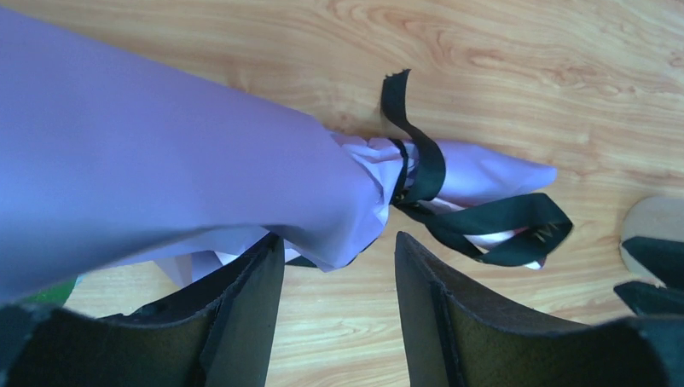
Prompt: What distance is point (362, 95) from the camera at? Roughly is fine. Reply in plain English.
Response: Relative to the camera, point (362, 95) sits at a depth of 13 inches.

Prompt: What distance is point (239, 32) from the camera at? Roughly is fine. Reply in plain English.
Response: Relative to the camera, point (239, 32) sits at a depth of 11 inches.

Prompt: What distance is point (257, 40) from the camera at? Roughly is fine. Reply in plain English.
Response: Relative to the camera, point (257, 40) sits at a depth of 11 inches.

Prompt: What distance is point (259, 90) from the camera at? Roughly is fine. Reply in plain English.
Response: Relative to the camera, point (259, 90) sits at a depth of 12 inches.

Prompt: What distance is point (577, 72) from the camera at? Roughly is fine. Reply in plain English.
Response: Relative to the camera, point (577, 72) sits at a depth of 18 inches.

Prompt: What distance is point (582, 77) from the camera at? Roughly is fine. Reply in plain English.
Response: Relative to the camera, point (582, 77) sits at a depth of 18 inches.

